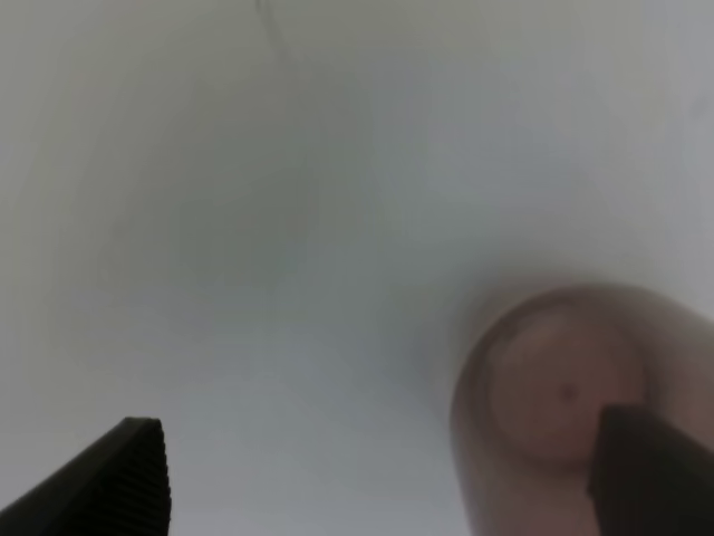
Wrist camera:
What's the depth of the surface at (263, 294) in this frame? Give it in mm. Answer: 155 mm
What's the depth of the surface at (380, 319) in this frame? Give it in mm. Answer: 156 mm
What's the depth of the surface at (61, 158) in this frame? Give it in mm. Answer: 151 mm
What's the depth of the surface at (481, 377) in this frame? Give it in mm. Answer: 160 mm
